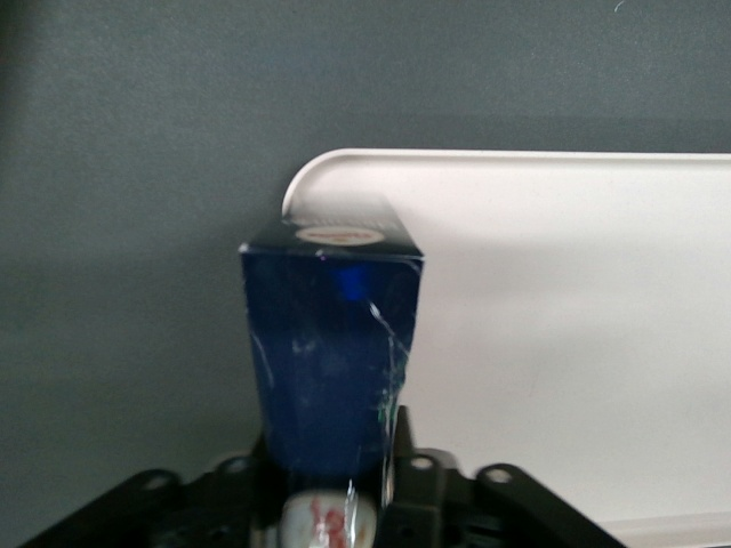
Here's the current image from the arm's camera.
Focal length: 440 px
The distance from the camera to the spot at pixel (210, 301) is 23.4 cm.
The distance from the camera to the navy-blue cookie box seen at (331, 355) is 10.3 cm.
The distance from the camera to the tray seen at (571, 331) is 26.2 cm.
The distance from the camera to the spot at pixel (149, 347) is 23.6 cm.
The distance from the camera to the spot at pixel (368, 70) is 21.5 cm.
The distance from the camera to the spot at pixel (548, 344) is 26.2 cm.
